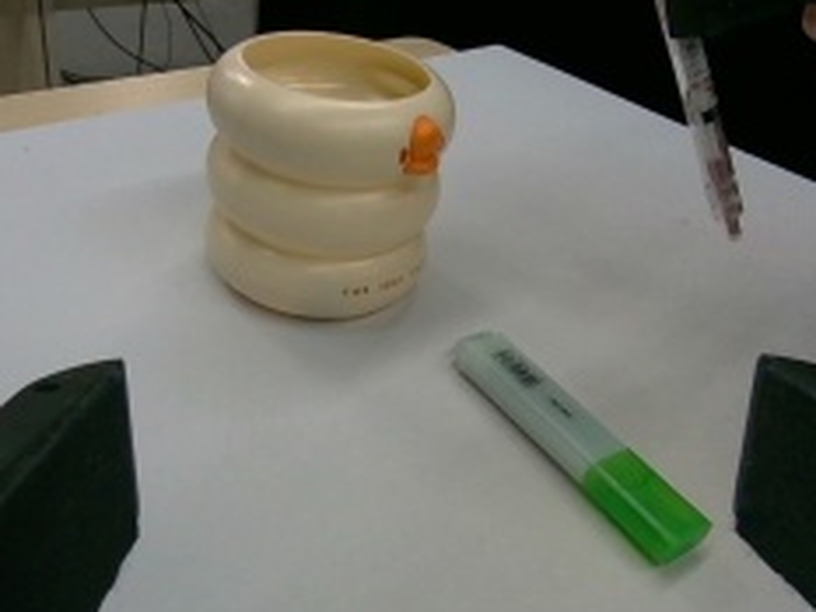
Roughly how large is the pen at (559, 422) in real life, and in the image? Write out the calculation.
Physical size ≈ 11.7 cm
Edges: (474, 337), (689, 552)
Size in pixels = √((689 - 474)² + (552 - 337)²) = 304 px
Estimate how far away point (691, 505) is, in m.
0.26
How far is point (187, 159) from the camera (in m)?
0.44
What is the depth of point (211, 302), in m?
0.34
